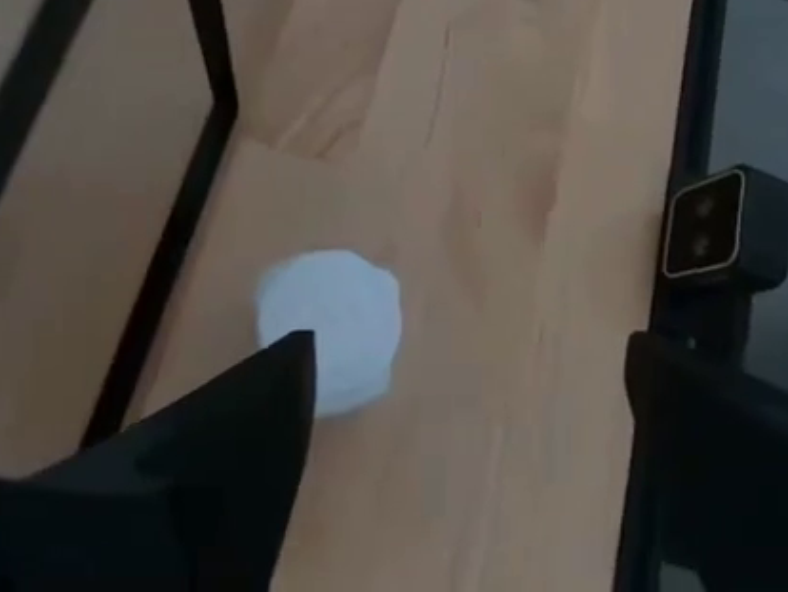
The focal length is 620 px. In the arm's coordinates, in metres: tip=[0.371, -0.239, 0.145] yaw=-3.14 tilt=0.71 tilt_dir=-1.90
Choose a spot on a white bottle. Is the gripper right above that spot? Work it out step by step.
White bottle: at (330, 330)
Going straight down, the gripper lands at: (350, 413)
Error right in the picture ≈ -0.019 m
Error up in the picture ≈ 0.018 m
Picture right, in the arm's axes = (cos(yaw), sin(yaw)) = (cos(-3.14), sin(-3.14)) = (-1.000, -0.002)
Picture up, in the arm's axes = (-sin(yaw), cos(yaw)) = (0.002, -1.000)
Move = error right × picture right + error up × picture up = -0.019 × (-1.000, -0.002) + 0.018 × (0.002, -1.000) = (0.019, -0.018) m
New position = tip + move = (0.371, -0.239) + (0.019, -0.018) = (0.390, -0.257) m
Distance to move = √(0.019² + (-0.018)²) = 0.026 m
Lined up (within 0.02 m)? 0.026 ≥ 0.02, so no
